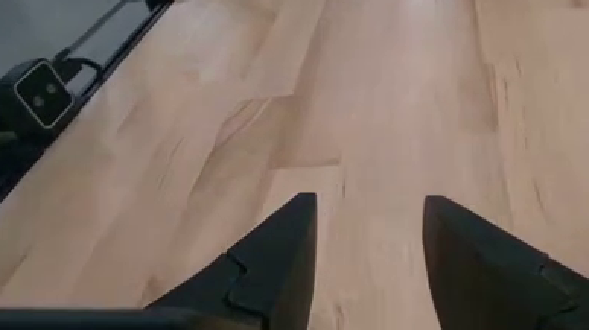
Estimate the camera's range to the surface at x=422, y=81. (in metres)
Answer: Along the camera's viewing axis, the surface at x=422, y=81 is 0.338 metres out.
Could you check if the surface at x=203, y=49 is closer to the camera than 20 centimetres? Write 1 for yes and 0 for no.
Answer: 0
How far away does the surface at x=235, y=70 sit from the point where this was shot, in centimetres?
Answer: The distance from the camera to the surface at x=235, y=70 is 42.2 centimetres.
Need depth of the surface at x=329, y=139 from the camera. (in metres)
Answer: Relative to the camera, the surface at x=329, y=139 sits at a depth of 0.319 metres.
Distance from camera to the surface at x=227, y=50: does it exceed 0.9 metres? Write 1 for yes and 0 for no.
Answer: 0
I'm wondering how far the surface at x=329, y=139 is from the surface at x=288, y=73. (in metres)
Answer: The surface at x=288, y=73 and the surface at x=329, y=139 sit about 0.098 metres from each other.
